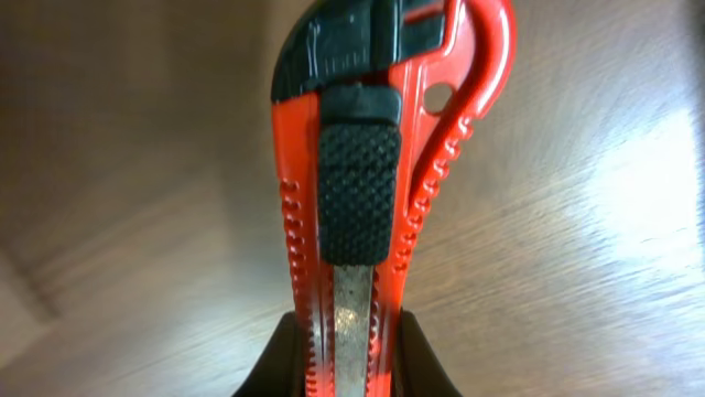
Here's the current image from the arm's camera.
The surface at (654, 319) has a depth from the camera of 16.0 cm.
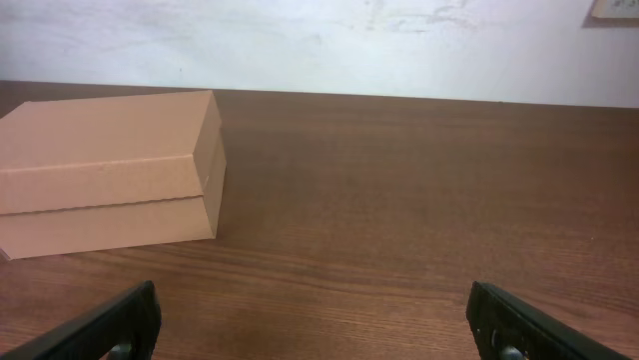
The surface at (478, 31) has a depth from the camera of 52.3 cm.
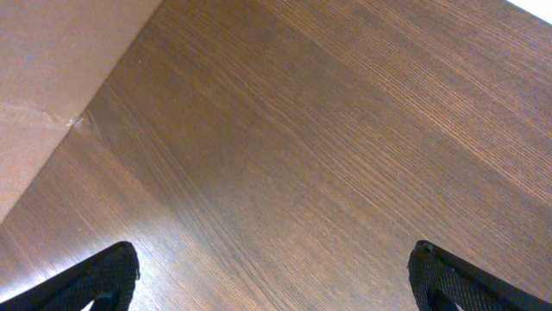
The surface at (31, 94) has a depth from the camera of 34.1 cm.
